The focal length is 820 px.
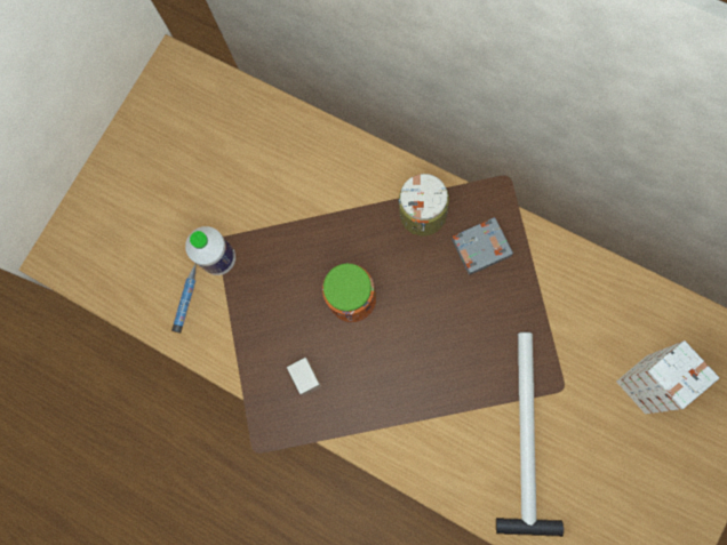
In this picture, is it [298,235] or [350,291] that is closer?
[350,291]

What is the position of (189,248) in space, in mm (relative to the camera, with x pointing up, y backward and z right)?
(43, -1443, -309)

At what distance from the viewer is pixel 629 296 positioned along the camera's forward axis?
149.3 cm

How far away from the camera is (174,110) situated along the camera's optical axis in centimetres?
162.5

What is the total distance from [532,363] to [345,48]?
0.72m

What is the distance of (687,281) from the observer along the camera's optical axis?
189.5 centimetres

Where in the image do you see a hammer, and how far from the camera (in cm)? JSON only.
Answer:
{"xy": [527, 456], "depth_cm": 142.0}

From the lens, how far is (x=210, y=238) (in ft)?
4.71

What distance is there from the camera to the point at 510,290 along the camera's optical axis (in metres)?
1.51

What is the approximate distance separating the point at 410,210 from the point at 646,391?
0.48 m

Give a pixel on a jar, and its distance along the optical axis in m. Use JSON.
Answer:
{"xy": [349, 293], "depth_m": 1.400}

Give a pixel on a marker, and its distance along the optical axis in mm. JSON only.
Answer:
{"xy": [184, 302], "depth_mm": 1523}

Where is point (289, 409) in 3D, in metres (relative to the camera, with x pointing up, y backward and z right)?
(-0.249, -1.486, -0.134)

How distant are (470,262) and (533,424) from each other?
11.99 inches

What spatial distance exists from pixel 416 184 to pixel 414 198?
25mm

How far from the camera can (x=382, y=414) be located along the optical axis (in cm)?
147.4

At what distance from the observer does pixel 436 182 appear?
1434 millimetres

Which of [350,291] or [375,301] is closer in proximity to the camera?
[350,291]

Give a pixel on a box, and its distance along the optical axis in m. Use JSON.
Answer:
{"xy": [668, 379], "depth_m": 1.254}

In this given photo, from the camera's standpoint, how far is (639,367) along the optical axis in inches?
54.73
